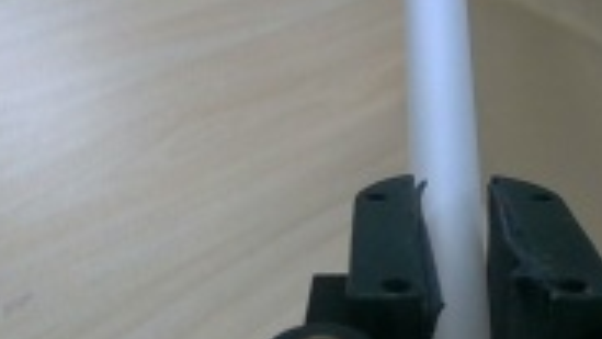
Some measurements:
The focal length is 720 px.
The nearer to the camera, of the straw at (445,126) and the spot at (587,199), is the straw at (445,126).
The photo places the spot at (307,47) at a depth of 356 mm.
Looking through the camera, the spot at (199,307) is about 262 mm away.
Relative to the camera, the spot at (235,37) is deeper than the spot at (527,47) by 148 mm.
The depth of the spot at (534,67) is 217 mm.
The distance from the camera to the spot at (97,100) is 336 mm.
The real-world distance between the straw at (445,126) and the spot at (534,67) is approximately 115 mm.
